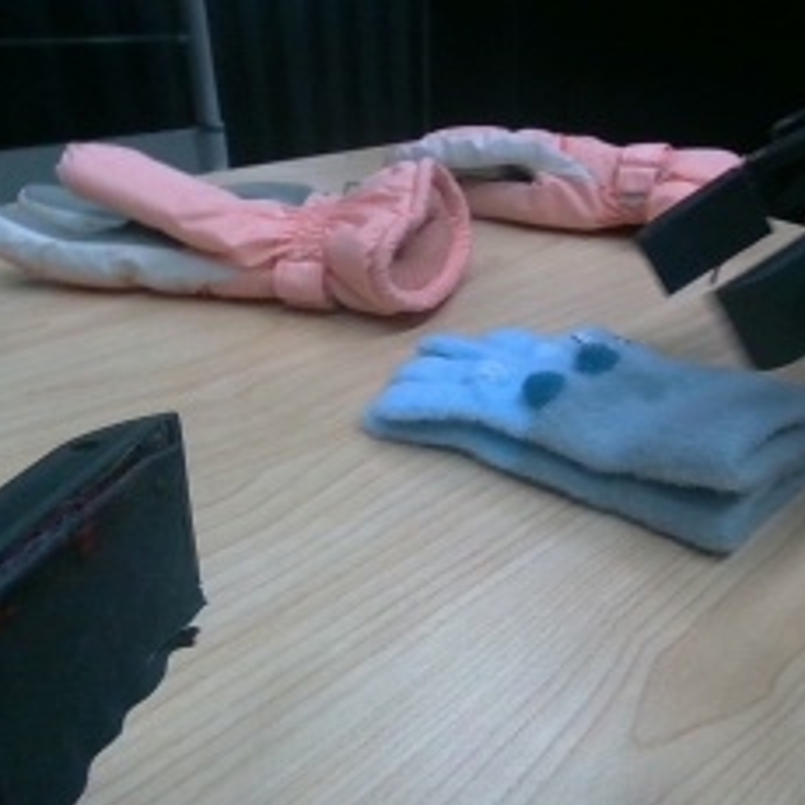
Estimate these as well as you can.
**the fluffy blue glove at x=677, y=442 how wide**
The fluffy blue glove at x=677, y=442: about 50 mm.

**What distance separates the fluffy blue glove at x=677, y=442 from the camera?**
Somewhere near 197 mm.

**How long is it, the fluffy blue glove at x=677, y=442?**
131 mm.

